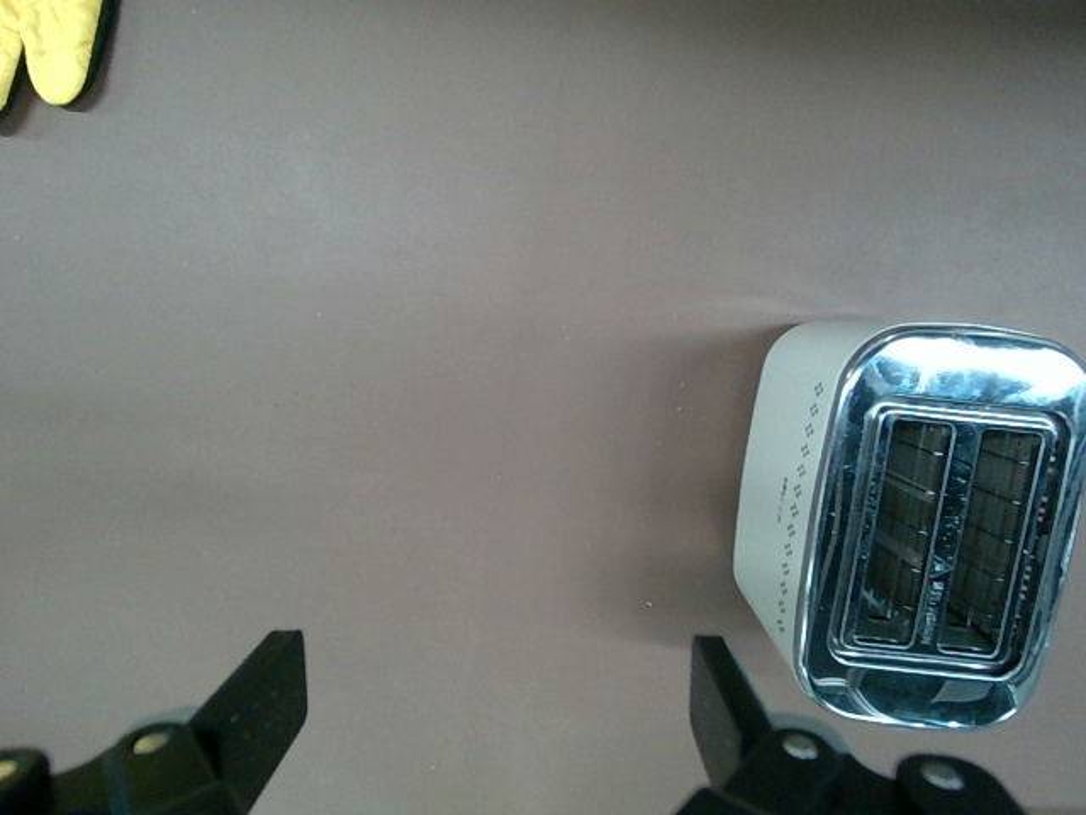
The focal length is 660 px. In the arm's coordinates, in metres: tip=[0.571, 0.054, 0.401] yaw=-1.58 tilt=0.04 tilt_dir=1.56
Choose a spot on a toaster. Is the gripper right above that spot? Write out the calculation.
Toaster: pixel (925, 520)
Where the gripper would land: (548, 425)
Offset right in the picture: about 0.234 m
Offset up in the picture: about -0.038 m
Picture right, in the arm's axes = (cos(yaw), sin(yaw)) = (cos(-1.58), sin(-1.58)) = (-0.009, -1.000)
Picture up, in the arm's axes = (-sin(yaw), cos(yaw)) = (1.000, -0.009)
Move = offset right * picture right + offset up * picture up = 0.234 * (-0.009, -1.000) + (-0.038) * (1.000, -0.009) = (-0.040, -0.234) m
Goal = tip + move = (0.571, 0.054) + (-0.040, -0.234) = (0.531, -0.180) m
Length of the move = sqrt((-0.040)^2 + (-0.234)^2) = 0.237 m
Lined up (within 0.02 m)? 0.237 >= 0.02, so no
